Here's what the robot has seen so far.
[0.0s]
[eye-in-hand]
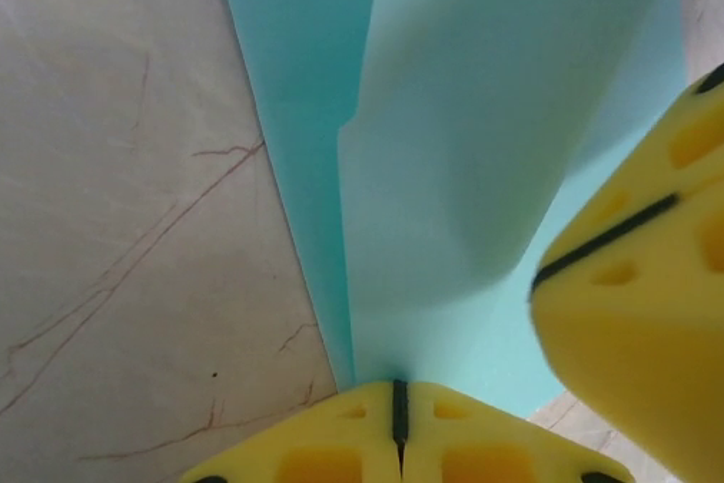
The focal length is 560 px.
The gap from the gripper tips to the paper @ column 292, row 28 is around 6.3 cm.
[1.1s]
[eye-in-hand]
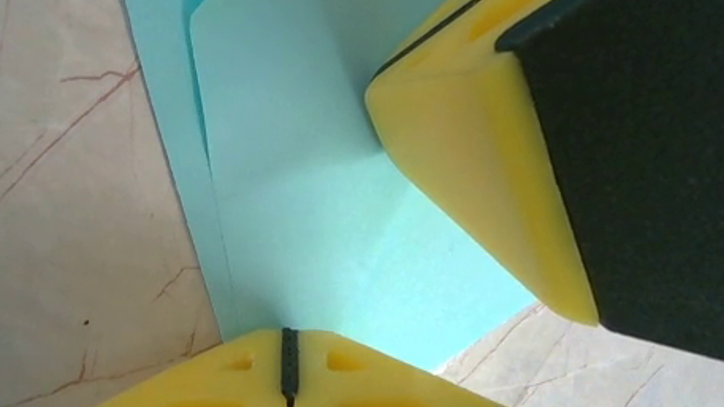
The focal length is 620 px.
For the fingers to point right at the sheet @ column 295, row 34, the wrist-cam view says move up.
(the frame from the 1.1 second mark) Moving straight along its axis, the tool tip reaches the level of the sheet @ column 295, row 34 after 1.9 cm.
